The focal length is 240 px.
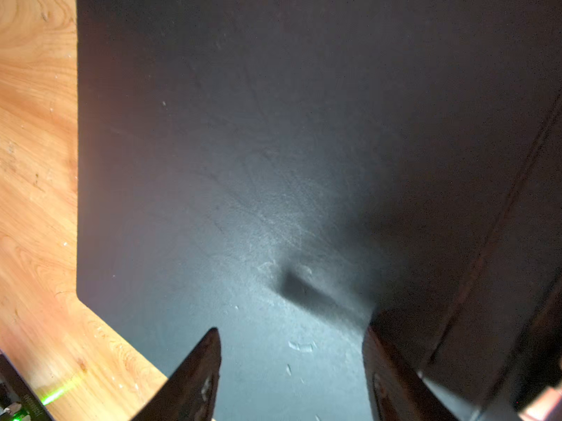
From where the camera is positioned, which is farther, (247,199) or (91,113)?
(91,113)

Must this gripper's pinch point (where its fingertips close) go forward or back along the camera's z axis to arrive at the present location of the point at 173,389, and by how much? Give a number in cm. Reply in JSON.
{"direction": "back", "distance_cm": 2.9}

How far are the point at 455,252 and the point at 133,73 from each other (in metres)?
0.174

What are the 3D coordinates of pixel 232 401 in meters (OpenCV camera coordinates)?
(-0.028, 0.104, 0.142)

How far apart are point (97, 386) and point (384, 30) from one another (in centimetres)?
32.0

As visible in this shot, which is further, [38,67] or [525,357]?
[38,67]

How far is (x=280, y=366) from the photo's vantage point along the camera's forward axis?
12.1 cm

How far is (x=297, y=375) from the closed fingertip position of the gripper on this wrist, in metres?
0.035

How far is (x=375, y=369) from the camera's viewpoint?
0.268 feet

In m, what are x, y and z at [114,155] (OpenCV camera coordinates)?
(-0.105, -0.033, 0.155)

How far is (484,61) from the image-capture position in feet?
0.214

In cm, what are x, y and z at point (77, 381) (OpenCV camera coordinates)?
(-19.4, 15.4, 24.2)

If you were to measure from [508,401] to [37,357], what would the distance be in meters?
0.411

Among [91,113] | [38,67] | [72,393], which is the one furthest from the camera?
[72,393]

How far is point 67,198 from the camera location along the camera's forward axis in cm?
19.4

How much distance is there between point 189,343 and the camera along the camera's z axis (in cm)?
15.1

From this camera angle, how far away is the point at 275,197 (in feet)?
0.347

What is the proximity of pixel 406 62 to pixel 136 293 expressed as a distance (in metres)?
0.195

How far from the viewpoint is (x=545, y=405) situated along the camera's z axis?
2.83 inches

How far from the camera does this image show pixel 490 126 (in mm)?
67

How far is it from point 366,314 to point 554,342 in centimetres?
5.6

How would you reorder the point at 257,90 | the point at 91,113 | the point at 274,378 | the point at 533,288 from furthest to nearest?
the point at 91,113 → the point at 274,378 → the point at 257,90 → the point at 533,288

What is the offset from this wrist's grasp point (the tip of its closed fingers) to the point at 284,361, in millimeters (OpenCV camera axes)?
(-2, 22, 23)

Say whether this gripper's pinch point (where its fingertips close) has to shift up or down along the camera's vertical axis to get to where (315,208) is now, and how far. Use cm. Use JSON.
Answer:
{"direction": "up", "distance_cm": 4.8}

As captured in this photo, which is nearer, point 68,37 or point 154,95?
point 154,95

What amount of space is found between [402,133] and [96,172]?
18.8 cm

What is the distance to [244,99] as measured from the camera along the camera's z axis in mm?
105
